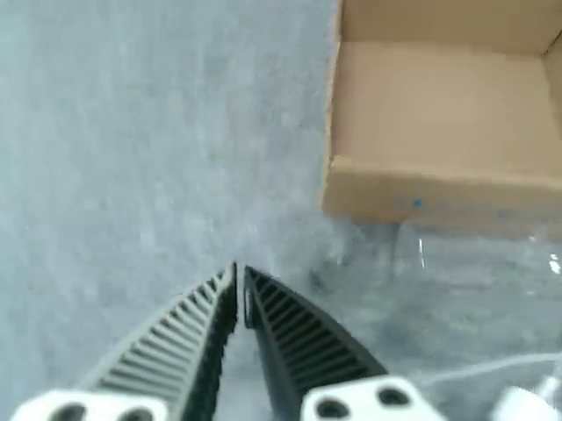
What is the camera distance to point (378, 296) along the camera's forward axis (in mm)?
196

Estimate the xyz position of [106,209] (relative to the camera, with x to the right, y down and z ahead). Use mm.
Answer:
(-89, -2, 204)

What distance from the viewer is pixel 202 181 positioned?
0.212m

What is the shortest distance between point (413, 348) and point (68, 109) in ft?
0.735

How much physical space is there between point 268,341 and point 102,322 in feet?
0.383

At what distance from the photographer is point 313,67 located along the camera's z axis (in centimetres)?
24.5

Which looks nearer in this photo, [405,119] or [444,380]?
[444,380]

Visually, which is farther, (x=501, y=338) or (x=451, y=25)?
(x=451, y=25)

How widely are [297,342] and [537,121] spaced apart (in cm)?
22.5

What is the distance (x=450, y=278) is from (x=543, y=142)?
108mm

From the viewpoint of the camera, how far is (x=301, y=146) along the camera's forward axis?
221mm

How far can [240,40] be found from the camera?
0.254 metres

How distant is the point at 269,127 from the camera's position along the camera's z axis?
226 mm

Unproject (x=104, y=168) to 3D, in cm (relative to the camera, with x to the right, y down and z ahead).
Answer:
(-9.4, -2.4, 21.2)

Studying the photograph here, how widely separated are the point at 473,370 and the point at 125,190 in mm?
193

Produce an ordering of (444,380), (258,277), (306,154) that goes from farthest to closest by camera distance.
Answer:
(306,154)
(444,380)
(258,277)

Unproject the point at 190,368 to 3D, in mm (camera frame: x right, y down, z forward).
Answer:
(-19, 33, 85)

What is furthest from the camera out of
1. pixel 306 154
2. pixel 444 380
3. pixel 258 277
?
pixel 306 154

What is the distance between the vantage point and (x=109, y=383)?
0.082 m

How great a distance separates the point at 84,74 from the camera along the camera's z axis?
237 millimetres

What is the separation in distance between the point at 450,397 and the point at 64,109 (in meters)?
0.250

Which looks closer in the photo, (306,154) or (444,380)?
(444,380)

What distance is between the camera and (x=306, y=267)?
198 mm
